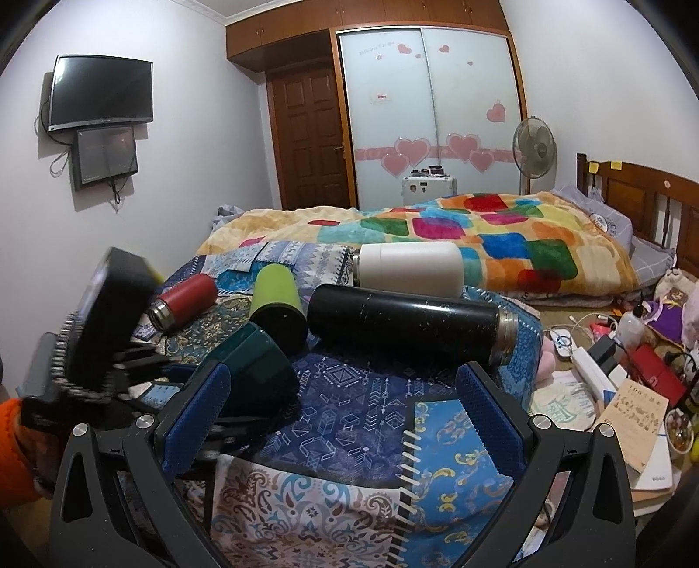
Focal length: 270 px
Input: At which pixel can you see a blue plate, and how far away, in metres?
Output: not in view
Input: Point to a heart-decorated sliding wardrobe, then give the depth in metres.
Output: (430, 114), 1.72 m
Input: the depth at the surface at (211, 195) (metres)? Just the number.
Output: 1.82
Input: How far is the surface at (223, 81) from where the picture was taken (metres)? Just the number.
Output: 1.72
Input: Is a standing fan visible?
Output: yep
